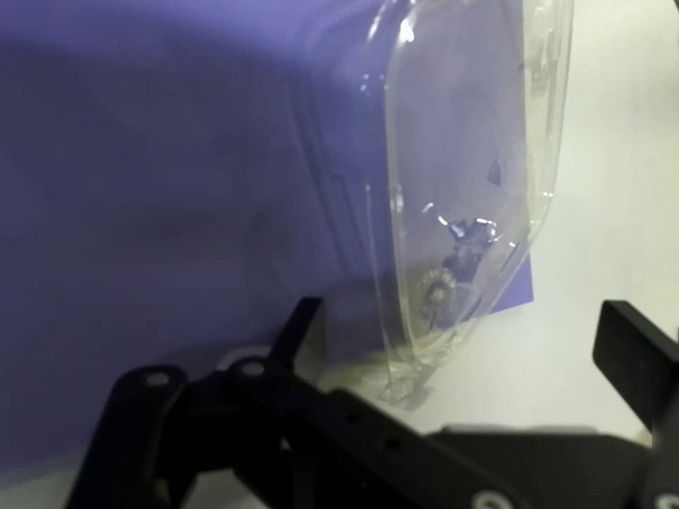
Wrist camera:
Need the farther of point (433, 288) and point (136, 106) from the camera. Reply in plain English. It's point (433, 288).
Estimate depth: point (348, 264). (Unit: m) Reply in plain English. The camera is 0.176m from point (348, 264).
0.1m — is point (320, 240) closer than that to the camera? no
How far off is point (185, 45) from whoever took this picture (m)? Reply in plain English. The camera is 0.132m from point (185, 45).
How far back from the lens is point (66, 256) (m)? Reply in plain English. I'd estimate 0.111m.
